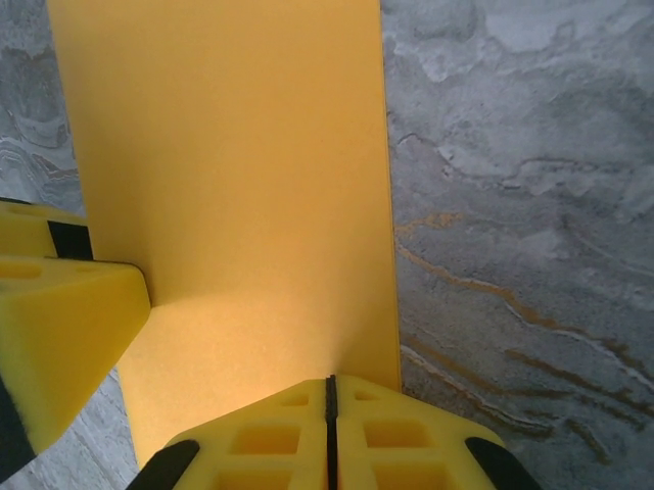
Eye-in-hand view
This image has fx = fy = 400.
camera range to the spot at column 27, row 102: 15.8 cm
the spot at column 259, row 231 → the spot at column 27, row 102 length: 13.2 cm
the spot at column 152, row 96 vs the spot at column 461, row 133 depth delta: 3.7 cm
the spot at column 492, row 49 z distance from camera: 6.4 cm
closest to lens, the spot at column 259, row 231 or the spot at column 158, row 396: the spot at column 259, row 231
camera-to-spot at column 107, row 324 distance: 9.5 cm
